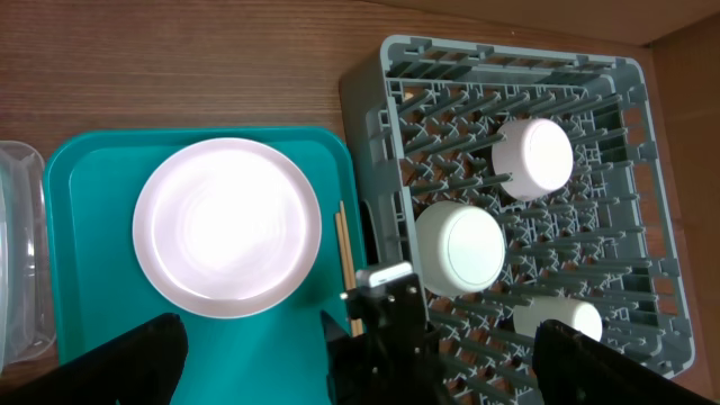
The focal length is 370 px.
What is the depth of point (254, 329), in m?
0.40
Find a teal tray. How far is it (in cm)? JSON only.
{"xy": [255, 363], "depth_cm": 39.1}
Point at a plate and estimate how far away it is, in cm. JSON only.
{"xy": [226, 218], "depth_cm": 39.2}
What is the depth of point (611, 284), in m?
0.63
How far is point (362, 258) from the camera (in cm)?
44.4
